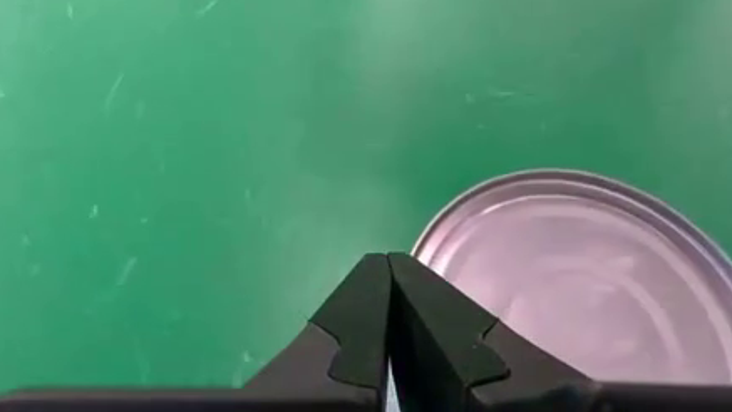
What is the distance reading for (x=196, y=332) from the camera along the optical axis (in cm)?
14.0

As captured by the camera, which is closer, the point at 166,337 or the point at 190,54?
the point at 166,337

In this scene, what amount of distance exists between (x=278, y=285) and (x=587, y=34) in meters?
0.149

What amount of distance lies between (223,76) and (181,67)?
1.4cm

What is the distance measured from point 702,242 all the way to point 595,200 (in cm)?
2.5

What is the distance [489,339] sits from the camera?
7.0 centimetres

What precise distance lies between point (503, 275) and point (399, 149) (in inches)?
2.16

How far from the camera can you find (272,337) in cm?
14.2

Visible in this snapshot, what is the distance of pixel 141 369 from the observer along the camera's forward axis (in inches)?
5.31

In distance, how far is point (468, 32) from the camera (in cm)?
19.8

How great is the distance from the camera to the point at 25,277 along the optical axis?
5.54 inches

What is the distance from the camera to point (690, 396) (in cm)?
3.6

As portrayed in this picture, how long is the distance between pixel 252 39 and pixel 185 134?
0.145ft

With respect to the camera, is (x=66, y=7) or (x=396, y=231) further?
(x=66, y=7)

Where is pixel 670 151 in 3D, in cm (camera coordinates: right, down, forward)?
(10.2, -1.8, 18.5)

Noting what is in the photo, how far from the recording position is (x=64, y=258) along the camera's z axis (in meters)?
0.144

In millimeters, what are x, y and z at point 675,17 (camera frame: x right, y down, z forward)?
(122, -74, 214)

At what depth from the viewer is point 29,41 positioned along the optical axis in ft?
0.571

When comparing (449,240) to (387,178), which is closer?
(449,240)

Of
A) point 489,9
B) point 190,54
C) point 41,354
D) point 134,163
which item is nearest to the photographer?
point 41,354

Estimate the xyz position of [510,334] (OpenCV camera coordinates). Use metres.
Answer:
(0.019, 0.017, 0.072)

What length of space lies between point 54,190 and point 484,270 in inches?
4.82

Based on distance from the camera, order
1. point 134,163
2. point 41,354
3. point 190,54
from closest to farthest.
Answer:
point 41,354 → point 134,163 → point 190,54
